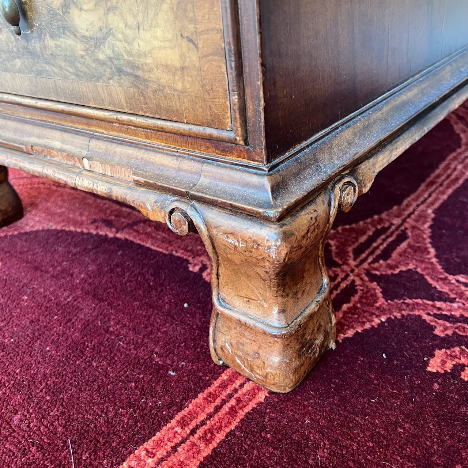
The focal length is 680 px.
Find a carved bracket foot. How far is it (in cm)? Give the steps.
Location: (268, 284)
Opposite edges: (265, 220), (274, 391)
Span in the image = sqrt((274 - 265)^2 + (391 - 220)^2) = 171 px
Physical span ≈ 14.0 cm
Depth = focal length * physical span / span in the image = 680 * 14.0 / 171 = 55.7 cm
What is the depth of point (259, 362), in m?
0.58
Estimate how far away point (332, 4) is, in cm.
52.3
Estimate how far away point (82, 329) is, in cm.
67.5
